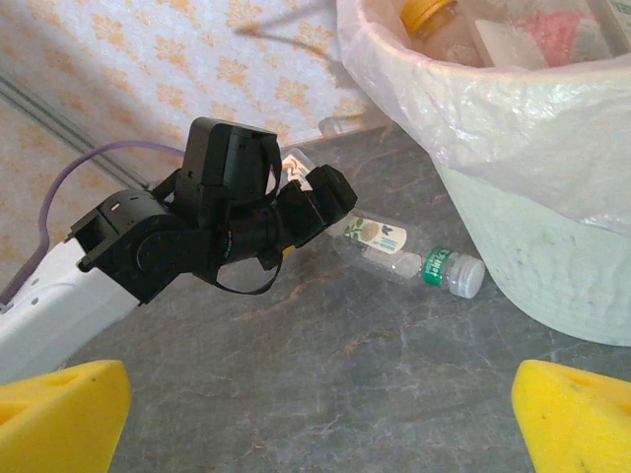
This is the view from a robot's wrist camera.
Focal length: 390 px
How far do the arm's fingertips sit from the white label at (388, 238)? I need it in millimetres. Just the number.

324

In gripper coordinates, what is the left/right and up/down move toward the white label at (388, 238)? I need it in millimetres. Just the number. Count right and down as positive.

[73, 111]

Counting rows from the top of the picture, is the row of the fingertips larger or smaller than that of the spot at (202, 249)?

larger

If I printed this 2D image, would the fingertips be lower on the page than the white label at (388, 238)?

yes

